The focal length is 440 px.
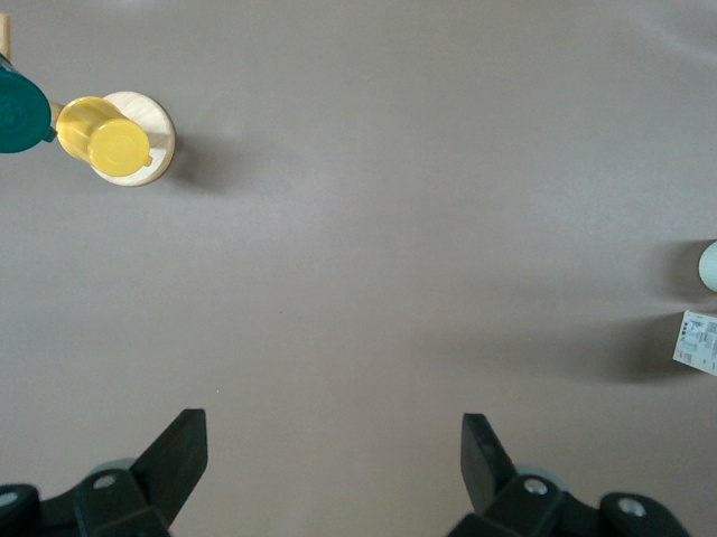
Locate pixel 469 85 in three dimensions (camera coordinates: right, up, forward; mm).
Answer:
(146, 255, 586)

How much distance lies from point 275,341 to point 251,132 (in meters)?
0.30

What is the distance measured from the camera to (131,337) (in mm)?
645

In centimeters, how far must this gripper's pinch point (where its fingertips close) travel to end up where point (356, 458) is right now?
52.3

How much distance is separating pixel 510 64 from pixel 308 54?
27.4 cm

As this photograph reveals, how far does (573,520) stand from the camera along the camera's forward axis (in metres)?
0.10

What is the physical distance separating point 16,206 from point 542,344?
793 millimetres

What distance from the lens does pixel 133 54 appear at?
607 millimetres

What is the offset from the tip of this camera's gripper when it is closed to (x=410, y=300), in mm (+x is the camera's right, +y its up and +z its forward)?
(79, 24, 453)

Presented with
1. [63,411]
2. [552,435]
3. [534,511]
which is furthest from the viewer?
[63,411]

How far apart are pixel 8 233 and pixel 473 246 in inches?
26.91

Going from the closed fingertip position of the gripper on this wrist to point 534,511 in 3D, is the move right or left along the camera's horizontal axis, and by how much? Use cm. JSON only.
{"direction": "right", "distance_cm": 4.9}

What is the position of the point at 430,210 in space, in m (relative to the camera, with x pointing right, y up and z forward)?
(0.095, 0.087, 0.604)

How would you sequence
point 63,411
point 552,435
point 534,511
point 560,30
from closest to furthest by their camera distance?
point 534,511, point 560,30, point 552,435, point 63,411

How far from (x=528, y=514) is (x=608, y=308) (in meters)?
0.59

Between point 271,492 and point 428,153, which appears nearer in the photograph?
point 428,153

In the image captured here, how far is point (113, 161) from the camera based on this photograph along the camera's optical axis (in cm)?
47.6

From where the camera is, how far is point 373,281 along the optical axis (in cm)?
61.8

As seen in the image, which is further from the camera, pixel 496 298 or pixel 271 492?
pixel 271 492

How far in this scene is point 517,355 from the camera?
61.5cm

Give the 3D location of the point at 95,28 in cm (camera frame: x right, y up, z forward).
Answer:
(-37.6, 34.6, 60.7)

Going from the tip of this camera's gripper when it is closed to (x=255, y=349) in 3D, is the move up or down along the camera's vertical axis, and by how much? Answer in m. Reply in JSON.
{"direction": "down", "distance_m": 0.050}

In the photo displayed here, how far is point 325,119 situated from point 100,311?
438 mm

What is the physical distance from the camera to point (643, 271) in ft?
1.95

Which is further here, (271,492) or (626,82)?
(271,492)

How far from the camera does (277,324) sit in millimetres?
631

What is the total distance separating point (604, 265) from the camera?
59.7 cm
